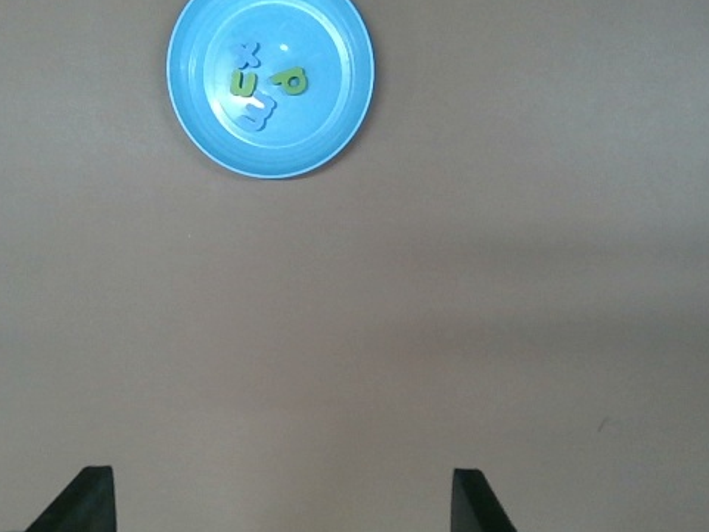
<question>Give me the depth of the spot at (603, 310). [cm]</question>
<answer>It's about 62.6 centimeters away.</answer>
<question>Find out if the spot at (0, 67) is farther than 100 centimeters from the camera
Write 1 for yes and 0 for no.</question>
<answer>0</answer>
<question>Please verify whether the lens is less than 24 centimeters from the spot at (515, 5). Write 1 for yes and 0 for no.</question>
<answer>0</answer>
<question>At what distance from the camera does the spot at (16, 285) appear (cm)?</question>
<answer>Looks like 59.4 centimeters.</answer>
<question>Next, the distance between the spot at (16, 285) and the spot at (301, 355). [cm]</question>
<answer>Approximately 31.8 centimeters.</answer>
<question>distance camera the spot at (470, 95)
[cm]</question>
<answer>I'd estimate 58.2 centimeters.</answer>
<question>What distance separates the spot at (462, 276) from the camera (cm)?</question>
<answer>About 61.3 centimeters from the camera.</answer>
